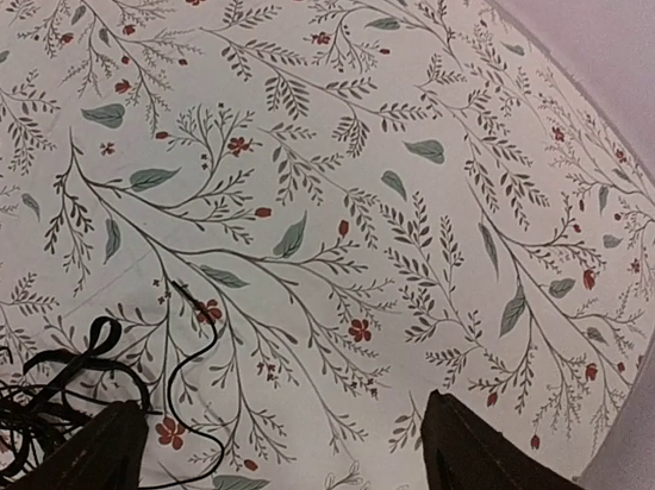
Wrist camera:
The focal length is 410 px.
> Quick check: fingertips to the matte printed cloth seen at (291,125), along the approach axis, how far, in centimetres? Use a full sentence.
In the pointing direction, the distance still to close between the jaws and the matte printed cloth seen at (291,125) is 20.4 cm.
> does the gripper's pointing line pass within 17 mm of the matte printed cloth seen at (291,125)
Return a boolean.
false
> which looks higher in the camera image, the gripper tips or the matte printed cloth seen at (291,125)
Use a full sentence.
The matte printed cloth seen at (291,125) is higher in the camera image.
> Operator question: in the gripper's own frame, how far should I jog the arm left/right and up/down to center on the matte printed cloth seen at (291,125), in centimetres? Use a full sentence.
The in-plane displacement from the gripper axis to the matte printed cloth seen at (291,125) amounts to 1.0 cm right and 2.8 cm up.
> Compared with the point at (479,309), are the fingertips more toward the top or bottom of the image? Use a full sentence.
The fingertips are closer to the bottom edge than the point at (479,309).
